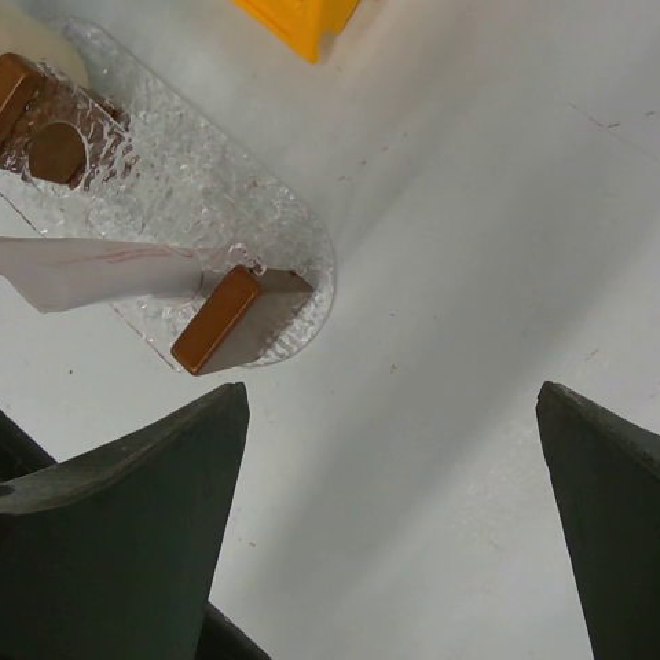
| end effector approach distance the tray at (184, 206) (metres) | 0.201 |
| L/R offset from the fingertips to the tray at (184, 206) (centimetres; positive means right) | -13.5 |
